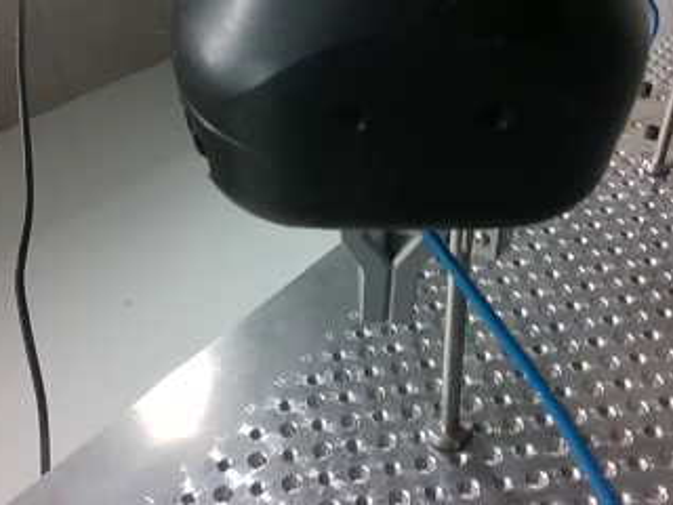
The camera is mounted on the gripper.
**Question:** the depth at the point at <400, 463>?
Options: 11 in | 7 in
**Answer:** 11 in

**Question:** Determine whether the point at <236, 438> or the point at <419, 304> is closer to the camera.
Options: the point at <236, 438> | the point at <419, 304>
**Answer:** the point at <236, 438>

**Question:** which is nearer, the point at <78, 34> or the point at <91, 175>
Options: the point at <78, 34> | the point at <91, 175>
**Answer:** the point at <91, 175>

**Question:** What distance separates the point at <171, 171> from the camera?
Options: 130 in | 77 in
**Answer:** 77 in

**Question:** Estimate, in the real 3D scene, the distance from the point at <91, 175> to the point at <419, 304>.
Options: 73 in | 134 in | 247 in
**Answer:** 73 in

